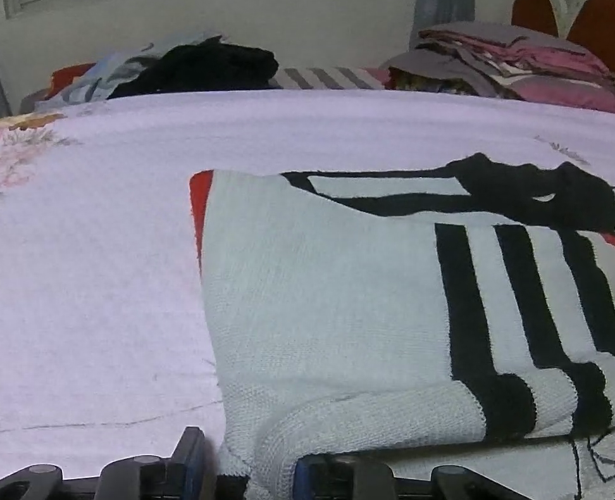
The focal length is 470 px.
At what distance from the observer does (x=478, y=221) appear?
28.3 centimetres

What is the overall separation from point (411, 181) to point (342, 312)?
0.471 feet

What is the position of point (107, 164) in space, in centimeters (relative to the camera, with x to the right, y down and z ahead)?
(-14.8, -6.8, 33.4)

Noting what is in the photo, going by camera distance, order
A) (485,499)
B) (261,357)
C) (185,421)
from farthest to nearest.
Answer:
(261,357), (185,421), (485,499)

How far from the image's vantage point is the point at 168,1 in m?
1.526

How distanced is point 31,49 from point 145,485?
73.89 inches

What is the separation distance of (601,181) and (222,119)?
1.094 ft

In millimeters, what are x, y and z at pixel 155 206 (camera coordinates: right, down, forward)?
(-93, -28, 283)

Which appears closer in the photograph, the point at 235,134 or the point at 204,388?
the point at 204,388

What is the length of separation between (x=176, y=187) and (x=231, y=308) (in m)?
0.136

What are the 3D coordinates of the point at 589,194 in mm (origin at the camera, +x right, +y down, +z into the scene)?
(226, -53, 332)

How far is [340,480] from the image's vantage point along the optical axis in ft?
0.315

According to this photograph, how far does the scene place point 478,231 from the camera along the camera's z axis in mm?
254

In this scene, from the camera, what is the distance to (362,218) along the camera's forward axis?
26.1 cm

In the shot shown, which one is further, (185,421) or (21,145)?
(21,145)

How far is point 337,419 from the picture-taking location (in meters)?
0.131

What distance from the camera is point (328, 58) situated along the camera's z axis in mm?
1767

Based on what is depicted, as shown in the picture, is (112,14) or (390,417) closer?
(390,417)

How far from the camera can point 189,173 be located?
1.053 ft

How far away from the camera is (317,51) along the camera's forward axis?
1.743 metres

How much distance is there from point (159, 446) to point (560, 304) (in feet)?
0.615

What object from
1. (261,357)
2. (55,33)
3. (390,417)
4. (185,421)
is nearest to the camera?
(390,417)

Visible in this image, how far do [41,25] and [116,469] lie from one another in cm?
186.1
